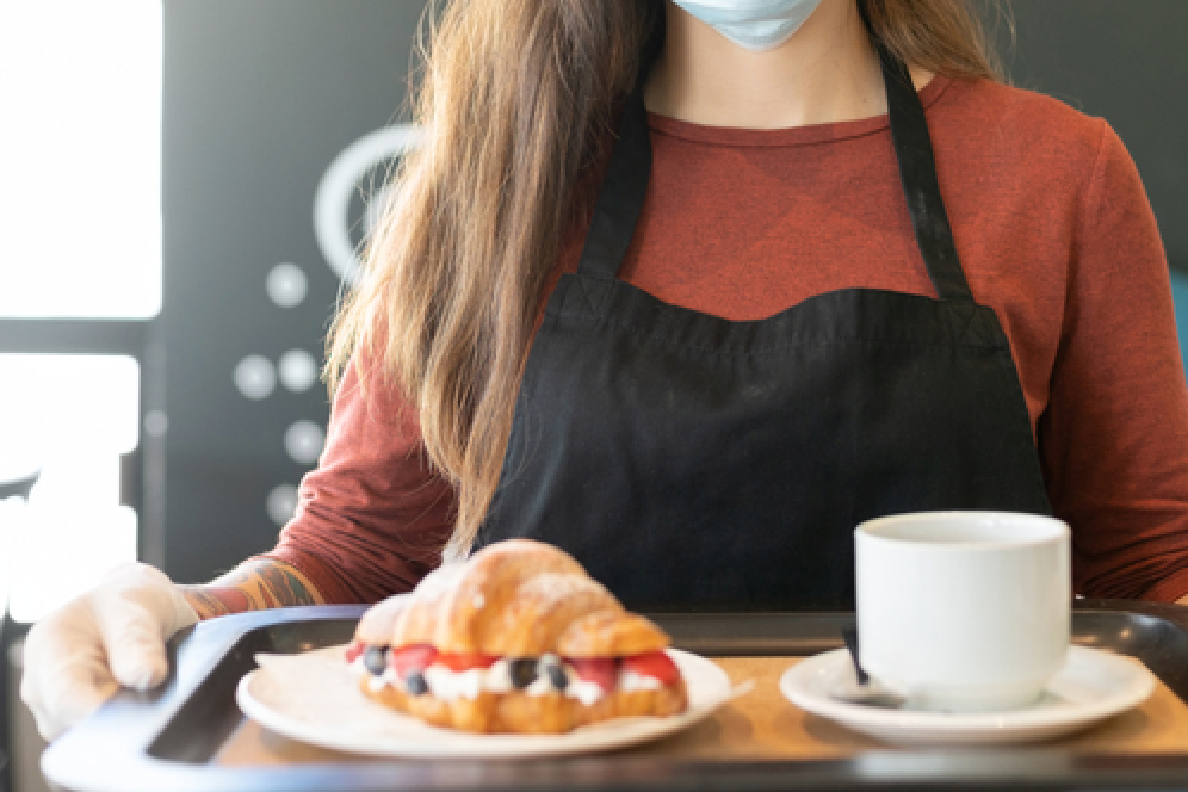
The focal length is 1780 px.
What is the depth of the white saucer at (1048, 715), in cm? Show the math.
Edges: (781, 692), (1154, 689)
Actual span ~ 17.0 cm
Apparent span = sqrt((1154 - 781)**2 + (692 - 689)**2) = 373 px
Distance = focal length * actual span / apparent span = 1780 * 17.0 / 373 = 81.1 cm
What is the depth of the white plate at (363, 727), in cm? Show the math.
Edges: (237, 683), (749, 690)
Actual span ~ 23.9 cm
Apparent span = sqrt((749 - 237)**2 + (690 - 683)**2) = 512 px
Distance = focal length * actual span / apparent span = 1780 * 23.9 / 512 = 83.1 cm
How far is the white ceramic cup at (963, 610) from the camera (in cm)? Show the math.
Edges: (856, 610), (1071, 610)
Actual span ~ 9.7 cm
Apparent span = 1071 - 856 = 215 px
Distance = focal length * actual span / apparent span = 1780 * 9.7 / 215 = 80.3 cm
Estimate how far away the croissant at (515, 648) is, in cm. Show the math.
Edges: (360, 684), (667, 635)
Actual span ~ 14.6 cm
Apparent span = sqrt((667 - 360)**2 + (684 - 635)**2) = 311 px
Distance = focal length * actual span / apparent span = 1780 * 14.6 / 311 = 83.6 cm
